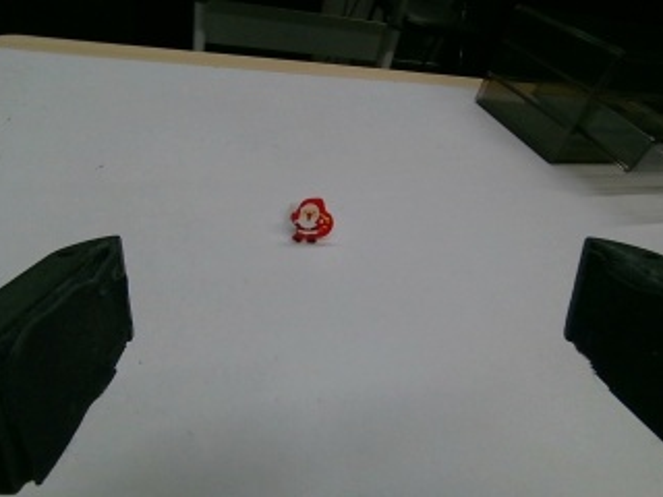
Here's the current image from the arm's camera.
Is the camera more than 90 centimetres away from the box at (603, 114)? no
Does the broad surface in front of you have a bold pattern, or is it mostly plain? It is mostly plain, with just a few tiny dark specks.
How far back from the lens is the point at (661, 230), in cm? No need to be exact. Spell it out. thirty-eight centimetres
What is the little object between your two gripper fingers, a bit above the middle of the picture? A small Santa Claus figure
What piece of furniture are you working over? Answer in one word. Table
